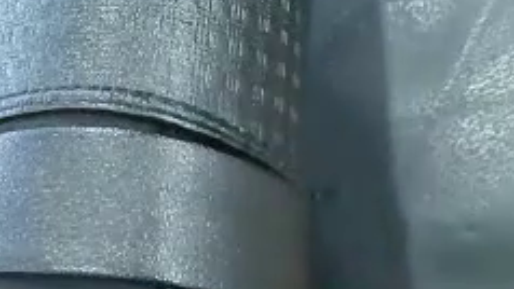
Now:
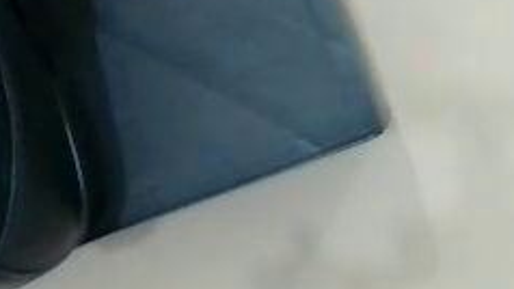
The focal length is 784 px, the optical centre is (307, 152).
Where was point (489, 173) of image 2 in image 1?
out of view
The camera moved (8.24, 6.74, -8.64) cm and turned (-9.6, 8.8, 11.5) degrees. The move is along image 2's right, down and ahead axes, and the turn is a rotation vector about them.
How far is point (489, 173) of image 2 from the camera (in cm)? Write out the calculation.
Match in image 1: out of view, so can't triangulate
Depth by eye ≈ 35.1 cm
